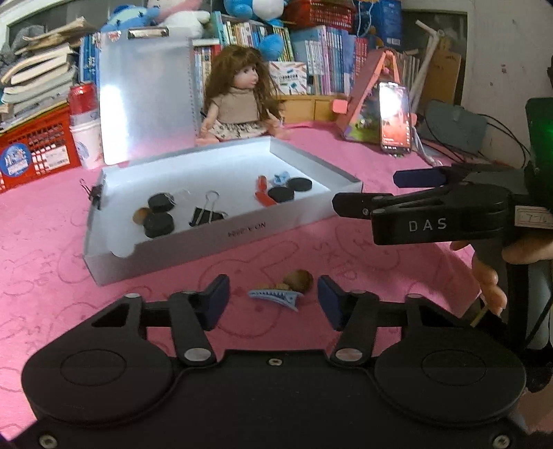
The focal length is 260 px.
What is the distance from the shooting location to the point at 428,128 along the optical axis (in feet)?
2.093

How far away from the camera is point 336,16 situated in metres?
0.616

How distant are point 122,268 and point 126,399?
0.174 metres

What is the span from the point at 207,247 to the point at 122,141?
0.381m

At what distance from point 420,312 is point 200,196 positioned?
11.36 inches

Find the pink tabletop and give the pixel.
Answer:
[380,248]

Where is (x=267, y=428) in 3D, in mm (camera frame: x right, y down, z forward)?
(-2, 41, 37)

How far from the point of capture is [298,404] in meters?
0.044

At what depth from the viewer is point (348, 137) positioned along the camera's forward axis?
0.577 meters

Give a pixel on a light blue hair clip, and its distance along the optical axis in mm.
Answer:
[274, 297], 177 mm

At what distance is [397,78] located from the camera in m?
0.491

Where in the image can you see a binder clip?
(206, 217)

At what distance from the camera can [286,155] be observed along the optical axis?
423mm

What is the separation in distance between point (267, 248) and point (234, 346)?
10.4 centimetres

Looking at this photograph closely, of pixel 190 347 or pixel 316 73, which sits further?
pixel 316 73

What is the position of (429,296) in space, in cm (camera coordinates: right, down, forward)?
(13.4, 6.9, 18.9)

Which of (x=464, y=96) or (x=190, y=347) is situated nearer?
(x=190, y=347)

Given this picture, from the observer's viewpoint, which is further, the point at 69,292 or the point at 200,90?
the point at 200,90

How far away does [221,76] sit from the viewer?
0.484m

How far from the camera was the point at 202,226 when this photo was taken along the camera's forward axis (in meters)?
0.207
